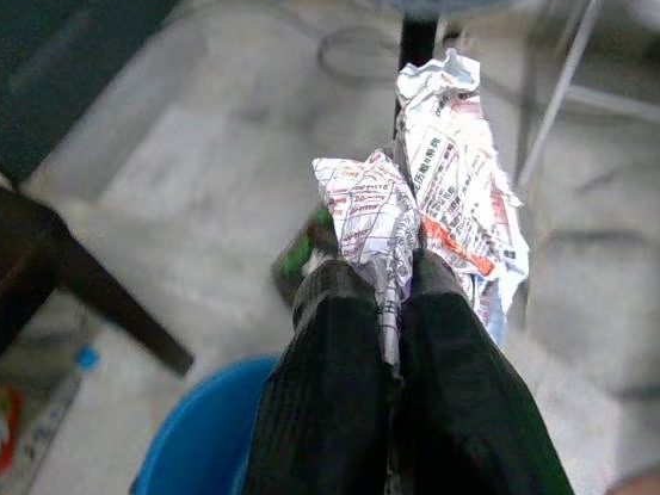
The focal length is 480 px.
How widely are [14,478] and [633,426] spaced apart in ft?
2.994

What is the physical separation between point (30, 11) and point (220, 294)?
59.4 cm

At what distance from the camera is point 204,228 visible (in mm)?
896

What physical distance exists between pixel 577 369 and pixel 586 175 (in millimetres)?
363

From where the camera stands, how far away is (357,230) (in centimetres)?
9.4

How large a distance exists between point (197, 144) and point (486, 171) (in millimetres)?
939

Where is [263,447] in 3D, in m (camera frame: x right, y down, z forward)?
(-0.008, 0.024, 0.058)

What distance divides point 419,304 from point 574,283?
2.784 ft

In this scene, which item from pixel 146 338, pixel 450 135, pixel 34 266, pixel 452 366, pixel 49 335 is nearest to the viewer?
pixel 452 366

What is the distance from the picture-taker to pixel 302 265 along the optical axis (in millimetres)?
701

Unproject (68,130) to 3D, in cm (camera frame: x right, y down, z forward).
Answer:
(-53.7, -24.0, 99.9)

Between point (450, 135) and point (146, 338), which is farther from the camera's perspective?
point (146, 338)

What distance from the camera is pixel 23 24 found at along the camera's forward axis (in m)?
0.845

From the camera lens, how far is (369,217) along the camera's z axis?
3.78 inches

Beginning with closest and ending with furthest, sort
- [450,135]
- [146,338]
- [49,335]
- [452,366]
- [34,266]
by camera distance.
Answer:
[452,366], [450,135], [34,266], [146,338], [49,335]

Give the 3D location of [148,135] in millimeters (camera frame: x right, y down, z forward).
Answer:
(-373, -230, 1000)

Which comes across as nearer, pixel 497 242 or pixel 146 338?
pixel 497 242

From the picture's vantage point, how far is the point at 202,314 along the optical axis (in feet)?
2.711

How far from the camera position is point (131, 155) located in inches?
38.51

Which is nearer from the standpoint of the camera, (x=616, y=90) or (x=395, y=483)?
(x=395, y=483)

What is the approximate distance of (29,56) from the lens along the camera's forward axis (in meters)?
0.871

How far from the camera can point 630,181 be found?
2.901 feet

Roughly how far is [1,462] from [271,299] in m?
0.448
